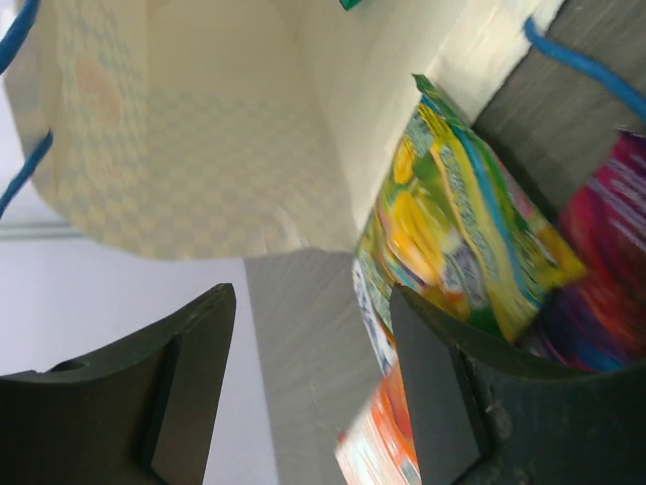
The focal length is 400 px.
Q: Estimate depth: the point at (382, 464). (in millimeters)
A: 185 mm
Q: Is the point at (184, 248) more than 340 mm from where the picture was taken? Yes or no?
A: no
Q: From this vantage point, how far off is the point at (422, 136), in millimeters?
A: 191 mm
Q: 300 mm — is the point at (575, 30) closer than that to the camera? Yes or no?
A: yes
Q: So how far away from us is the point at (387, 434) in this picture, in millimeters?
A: 180 mm
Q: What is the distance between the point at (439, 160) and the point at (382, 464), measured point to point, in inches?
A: 5.6 in
